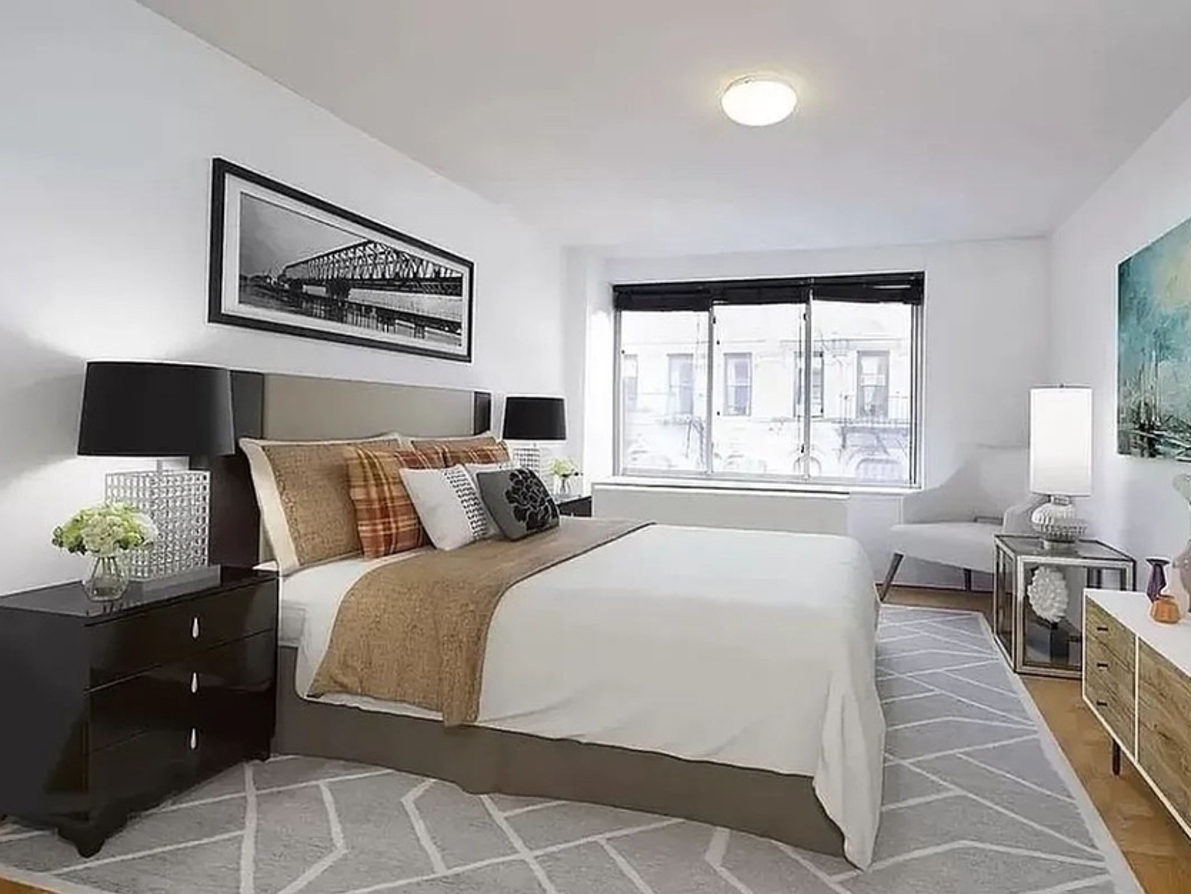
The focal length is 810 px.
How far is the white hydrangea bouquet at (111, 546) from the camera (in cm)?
220.9
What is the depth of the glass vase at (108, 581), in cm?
222.7
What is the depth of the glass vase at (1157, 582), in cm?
260.7
